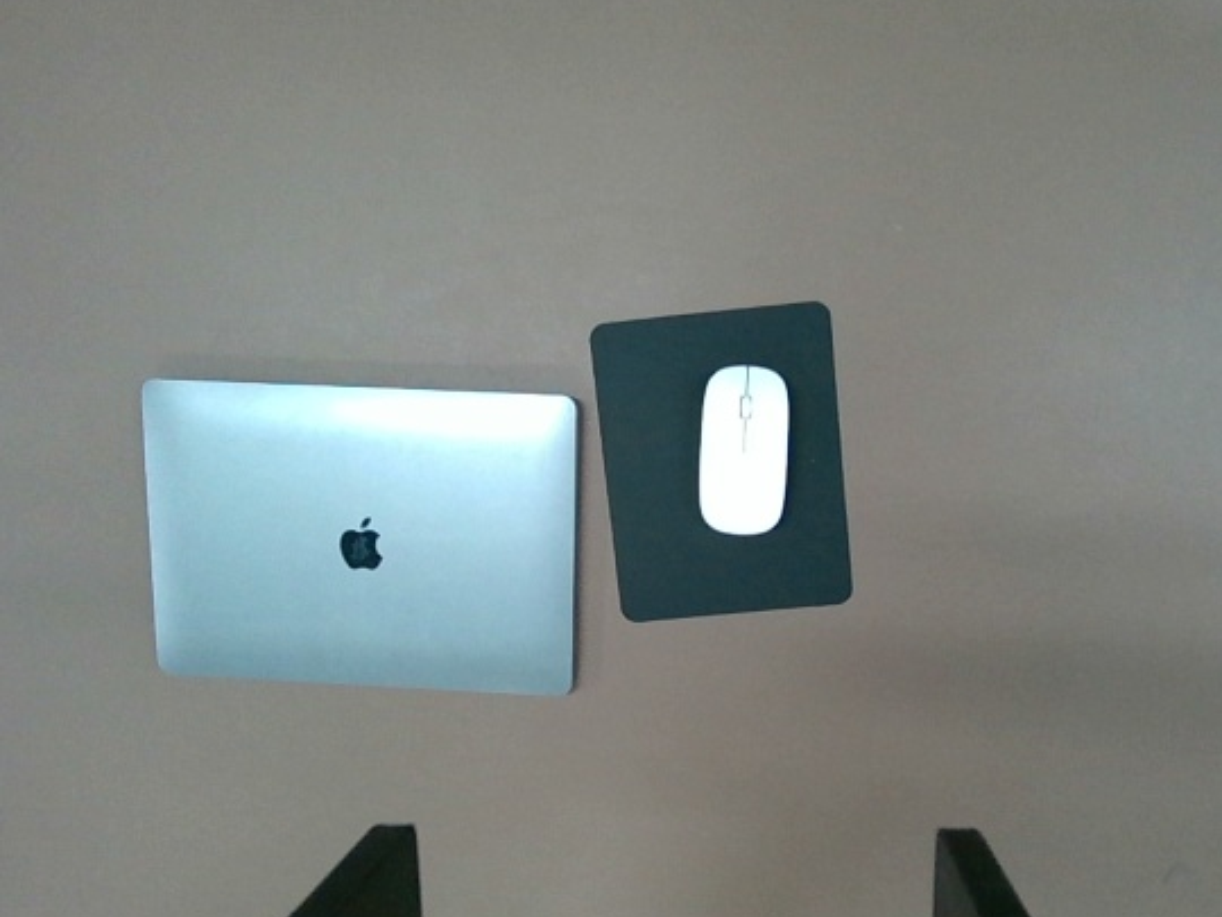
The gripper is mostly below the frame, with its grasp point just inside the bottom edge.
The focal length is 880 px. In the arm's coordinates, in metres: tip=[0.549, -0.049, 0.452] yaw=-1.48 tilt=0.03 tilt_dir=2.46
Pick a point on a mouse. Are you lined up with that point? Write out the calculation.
Mouse: at (747, 397)
Going straight down, the gripper lands at: (731, 558)
Offset right in the image ≈ 0.013 m
Offset up in the image ≈ 0.110 m
Image right, in the arm's axes = (cos(yaw), sin(yaw)) = (cos(-1.48), sin(-1.48)) = (0.091, -0.996)
Image up, in the arm's axes = (-sin(yaw), cos(yaw)) = (0.996, 0.091)
Move = offset right * image right + offset up * image up = 0.013 * (0.091, -0.996) + 0.110 * (0.996, 0.091) = (0.111, -0.003) m
Goal = tip + move = (0.549, -0.049) + (0.111, -0.003) = (0.660, -0.052) m
Length of the move = sqrt(0.111^2 + (-0.003)^2) = 0.111 m
Lined up (within 0.02 m)? 0.111 >= 0.02, so no
